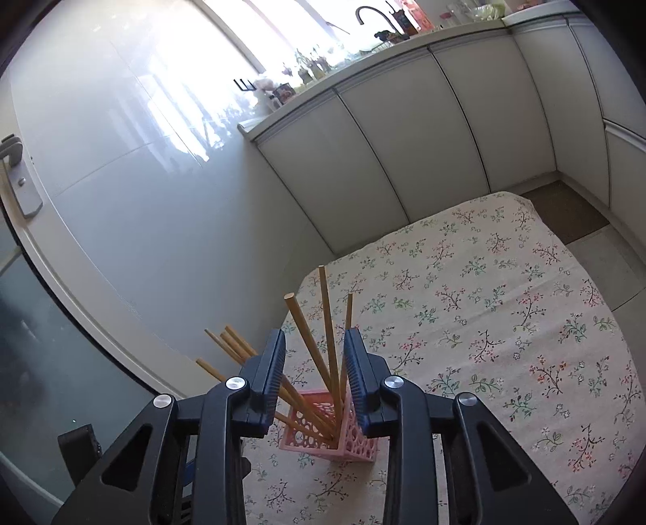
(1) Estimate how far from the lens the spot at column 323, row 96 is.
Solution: 0.752 meters
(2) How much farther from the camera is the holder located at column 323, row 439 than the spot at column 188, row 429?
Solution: 0.183 meters
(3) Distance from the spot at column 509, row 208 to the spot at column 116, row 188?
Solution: 0.869 meters
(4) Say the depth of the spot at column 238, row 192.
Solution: 0.773 meters
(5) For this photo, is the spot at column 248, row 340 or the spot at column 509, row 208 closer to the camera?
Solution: the spot at column 509, row 208
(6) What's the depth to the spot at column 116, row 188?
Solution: 0.406 meters
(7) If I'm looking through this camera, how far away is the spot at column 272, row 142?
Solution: 0.916 meters
